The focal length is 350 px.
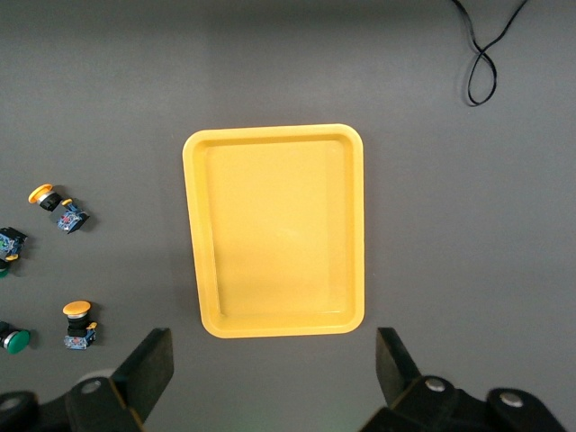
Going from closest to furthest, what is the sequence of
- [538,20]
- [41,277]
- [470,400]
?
[470,400] → [538,20] → [41,277]

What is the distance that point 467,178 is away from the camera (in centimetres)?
54.2

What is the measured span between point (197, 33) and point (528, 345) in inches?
29.24

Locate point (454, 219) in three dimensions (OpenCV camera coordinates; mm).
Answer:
(262, 3, 556)

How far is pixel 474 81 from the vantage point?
1.681 ft

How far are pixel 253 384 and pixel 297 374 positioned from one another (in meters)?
0.082

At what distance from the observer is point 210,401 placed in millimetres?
632

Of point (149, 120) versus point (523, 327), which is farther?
point (523, 327)

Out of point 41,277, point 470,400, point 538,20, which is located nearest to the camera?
point 470,400

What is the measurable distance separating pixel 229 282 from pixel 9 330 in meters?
0.395

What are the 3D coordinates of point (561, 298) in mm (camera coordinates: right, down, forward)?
(455, 137, 581)

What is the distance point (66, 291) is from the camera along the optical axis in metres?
0.593

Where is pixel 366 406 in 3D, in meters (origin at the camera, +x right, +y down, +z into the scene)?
(0.138, 0.344, 0.629)

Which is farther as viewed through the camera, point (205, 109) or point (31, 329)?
point (31, 329)

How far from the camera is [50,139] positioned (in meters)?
0.540

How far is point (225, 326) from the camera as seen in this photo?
1.898 feet

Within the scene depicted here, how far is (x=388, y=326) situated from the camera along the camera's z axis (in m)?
0.596

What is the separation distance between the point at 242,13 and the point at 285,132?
0.182 metres

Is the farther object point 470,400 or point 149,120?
point 149,120

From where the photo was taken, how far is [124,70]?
1.695ft

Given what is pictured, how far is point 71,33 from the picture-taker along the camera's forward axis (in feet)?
1.664

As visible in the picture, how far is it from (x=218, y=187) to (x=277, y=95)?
0.167 metres
